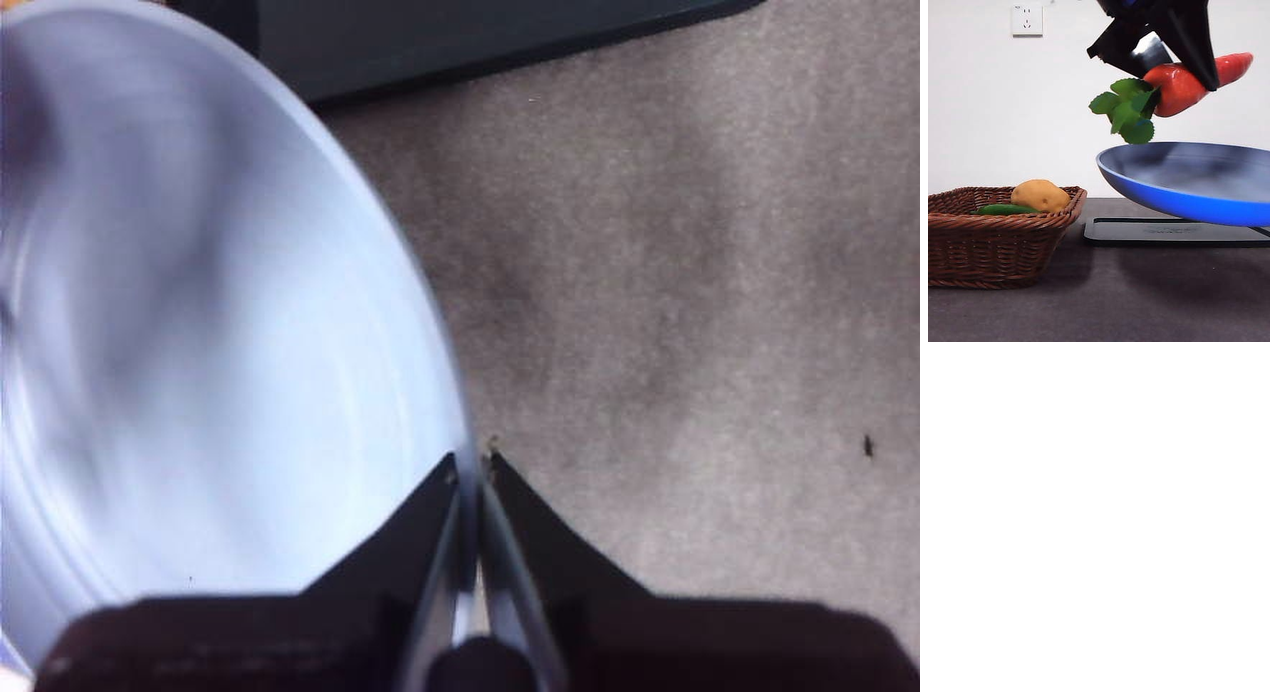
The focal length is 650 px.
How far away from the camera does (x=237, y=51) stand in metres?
0.14

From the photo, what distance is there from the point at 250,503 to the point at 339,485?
0.03m

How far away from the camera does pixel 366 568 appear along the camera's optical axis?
0.279ft

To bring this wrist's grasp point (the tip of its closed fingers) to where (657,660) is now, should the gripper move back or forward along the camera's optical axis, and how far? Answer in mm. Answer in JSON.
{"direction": "back", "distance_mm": 70}

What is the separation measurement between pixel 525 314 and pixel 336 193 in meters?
0.10

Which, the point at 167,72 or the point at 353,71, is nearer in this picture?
the point at 167,72

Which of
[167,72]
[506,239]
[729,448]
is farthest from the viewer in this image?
[506,239]

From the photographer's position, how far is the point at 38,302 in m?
0.19

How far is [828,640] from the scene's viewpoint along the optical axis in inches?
2.13

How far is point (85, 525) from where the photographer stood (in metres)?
0.20

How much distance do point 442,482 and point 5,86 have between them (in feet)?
0.48

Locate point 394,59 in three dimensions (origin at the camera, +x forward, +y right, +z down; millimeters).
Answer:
(244, -29, -106)

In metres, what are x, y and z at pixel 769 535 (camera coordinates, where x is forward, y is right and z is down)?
(0.185, 0.085, 0.054)

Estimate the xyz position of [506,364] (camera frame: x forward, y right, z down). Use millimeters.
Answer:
(226, 12, 7)

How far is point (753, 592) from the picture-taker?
187 millimetres

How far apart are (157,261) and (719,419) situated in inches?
6.51

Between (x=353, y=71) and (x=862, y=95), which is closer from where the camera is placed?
(x=862, y=95)

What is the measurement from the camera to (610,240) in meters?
0.21

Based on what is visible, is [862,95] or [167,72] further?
[862,95]

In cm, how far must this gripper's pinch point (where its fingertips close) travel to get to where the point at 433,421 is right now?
2.8

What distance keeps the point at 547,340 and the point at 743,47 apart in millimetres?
105

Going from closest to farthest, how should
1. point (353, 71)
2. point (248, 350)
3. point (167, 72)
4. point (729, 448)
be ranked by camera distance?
point (167, 72) < point (248, 350) < point (729, 448) < point (353, 71)

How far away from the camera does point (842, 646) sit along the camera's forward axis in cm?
5.4

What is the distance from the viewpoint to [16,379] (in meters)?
0.20

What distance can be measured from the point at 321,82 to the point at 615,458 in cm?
18.5

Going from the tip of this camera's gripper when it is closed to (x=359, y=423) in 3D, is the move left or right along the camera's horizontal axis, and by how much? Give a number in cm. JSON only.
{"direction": "left", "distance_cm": 2.8}

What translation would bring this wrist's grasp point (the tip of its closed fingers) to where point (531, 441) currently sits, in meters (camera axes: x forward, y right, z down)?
(0.098, 0.019, 0.004)
